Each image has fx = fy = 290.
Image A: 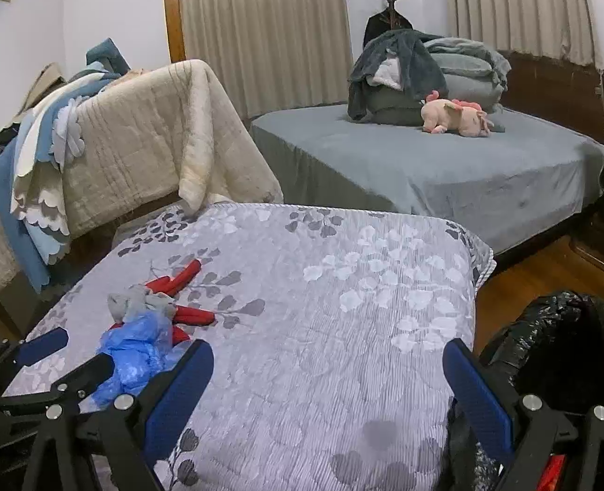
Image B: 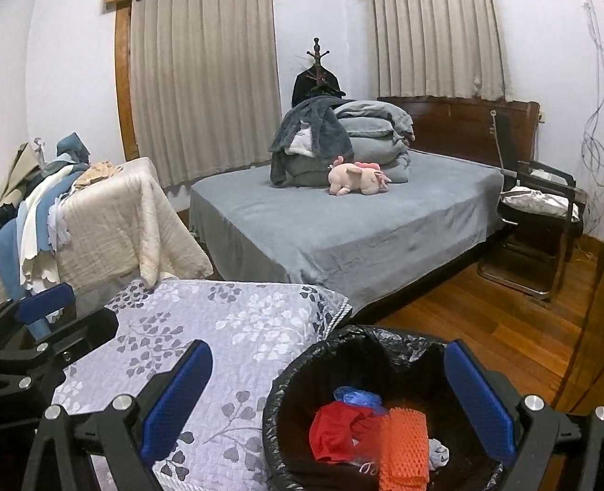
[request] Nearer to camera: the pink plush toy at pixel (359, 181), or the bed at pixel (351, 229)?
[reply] bed
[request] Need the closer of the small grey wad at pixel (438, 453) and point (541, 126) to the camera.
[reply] small grey wad at pixel (438, 453)
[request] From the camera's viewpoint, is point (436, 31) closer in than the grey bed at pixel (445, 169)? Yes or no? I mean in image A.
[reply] No.
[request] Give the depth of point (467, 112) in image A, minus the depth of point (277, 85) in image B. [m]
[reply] -1.745
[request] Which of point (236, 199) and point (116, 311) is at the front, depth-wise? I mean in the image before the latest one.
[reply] point (116, 311)
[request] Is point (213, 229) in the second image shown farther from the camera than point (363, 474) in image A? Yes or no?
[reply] Yes.
